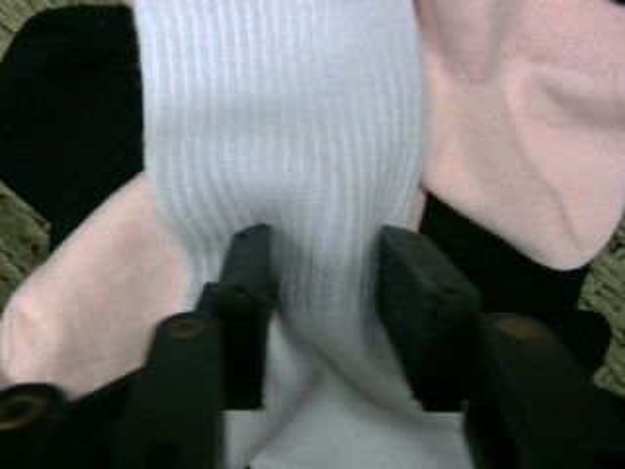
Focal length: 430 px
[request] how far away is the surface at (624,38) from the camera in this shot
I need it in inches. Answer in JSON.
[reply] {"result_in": 4.2}
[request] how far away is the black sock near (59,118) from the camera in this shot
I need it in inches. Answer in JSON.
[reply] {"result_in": 4.8}
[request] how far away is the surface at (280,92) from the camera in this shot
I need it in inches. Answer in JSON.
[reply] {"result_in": 3.3}
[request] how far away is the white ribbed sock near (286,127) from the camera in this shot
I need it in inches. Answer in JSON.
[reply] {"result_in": 3.4}
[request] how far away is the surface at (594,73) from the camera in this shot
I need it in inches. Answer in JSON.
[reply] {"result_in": 4.3}
